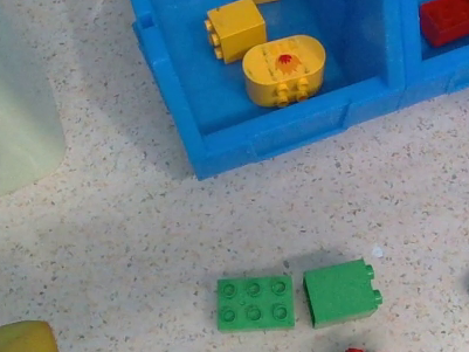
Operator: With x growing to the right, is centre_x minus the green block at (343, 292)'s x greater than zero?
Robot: no
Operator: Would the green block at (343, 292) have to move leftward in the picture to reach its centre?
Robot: yes
